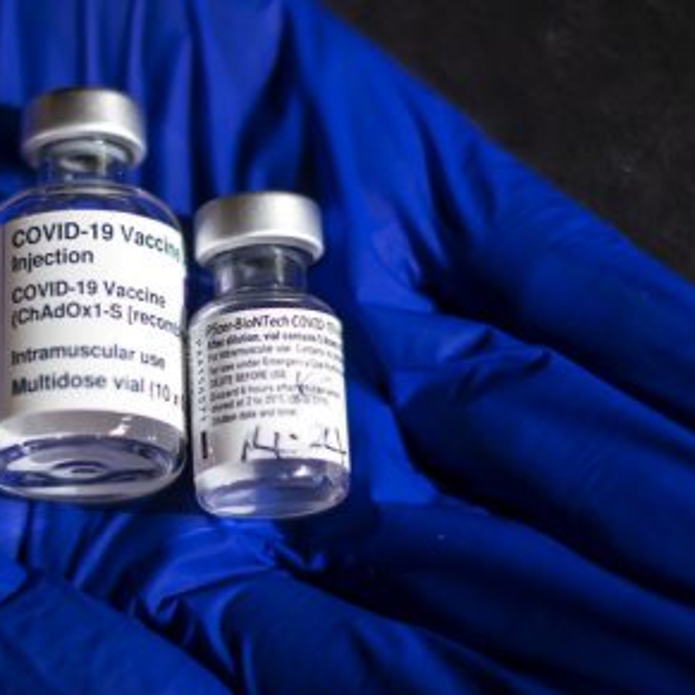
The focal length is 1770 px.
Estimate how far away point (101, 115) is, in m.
0.199
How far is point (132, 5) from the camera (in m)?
0.226
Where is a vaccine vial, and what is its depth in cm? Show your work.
Position in the image: (82, 314)
Edges: (82, 89), (82, 500)
Apparent size = 500 − 89 = 411 px
Physical size ≈ 4.4 cm
Distance = focal length × physical size ÷ apparent size = 1770 × 4.4 ÷ 411 = 18.9 cm
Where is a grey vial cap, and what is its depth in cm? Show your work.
Position in the image: (82, 120)
Edges: (22, 120), (144, 122)
Apparent size = √((144 − 22)² + (122 − 120)²) = 122 px
Physical size ≈ 1.4 cm
Distance = focal length × physical size ÷ apparent size = 1770 × 1.4 ÷ 122 = 20.3 cm
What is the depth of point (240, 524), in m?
0.203
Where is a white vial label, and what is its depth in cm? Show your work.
Position in the image: (91, 314)
Edges: (63, 213), (118, 411)
Apparent size = √((118 − 63)² + (411 − 213)²) = 205 px
Physical size ≈ 2.2 cm
Distance = focal length × physical size ÷ apparent size = 1770 × 2.2 ÷ 205 = 19.0 cm
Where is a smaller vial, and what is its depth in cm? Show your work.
Position in the image: (266, 364)
Edges: (256, 194), (275, 517)
Apparent size = √((275 − 256)² + (517 − 194)²) = 324 px
Physical size ≈ 3.5 cm
Distance = focal length × physical size ÷ apparent size = 1770 × 3.5 ÷ 324 = 19.1 cm
